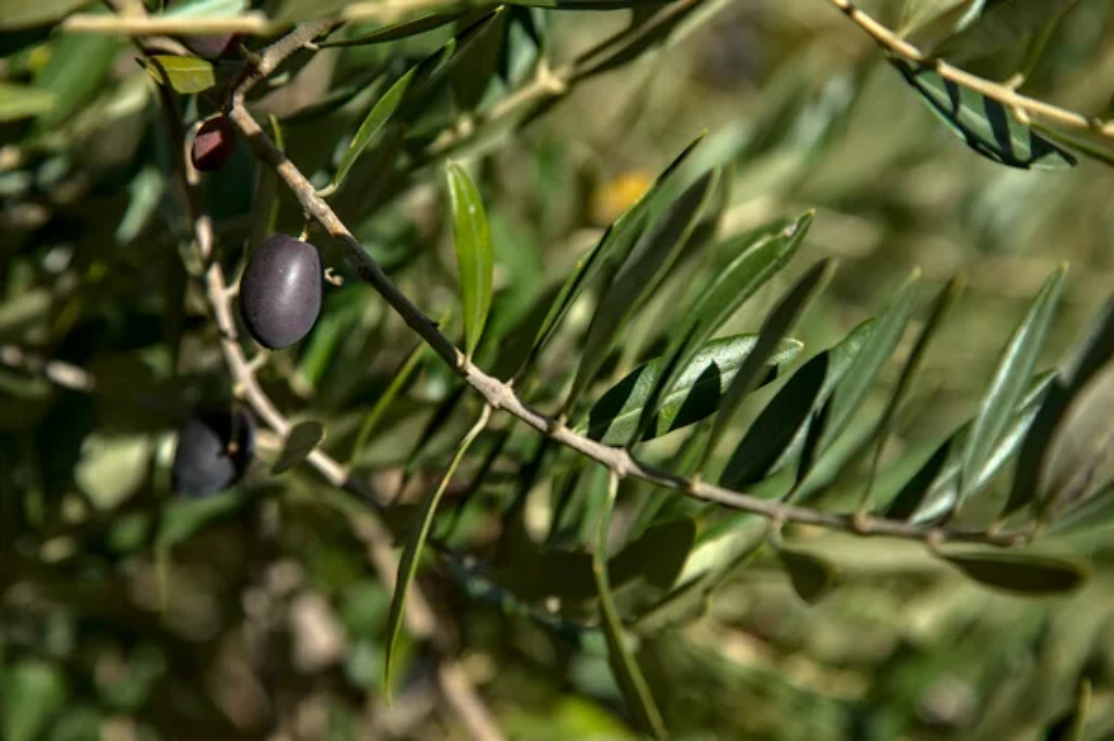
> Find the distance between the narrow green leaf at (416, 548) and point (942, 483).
0.129 m
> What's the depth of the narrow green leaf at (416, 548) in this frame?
0.376 m
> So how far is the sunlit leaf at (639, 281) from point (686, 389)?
0.028 m
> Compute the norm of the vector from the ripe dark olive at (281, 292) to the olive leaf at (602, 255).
0.065 m
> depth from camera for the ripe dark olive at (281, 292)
0.364 m
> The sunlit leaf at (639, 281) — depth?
0.389 m
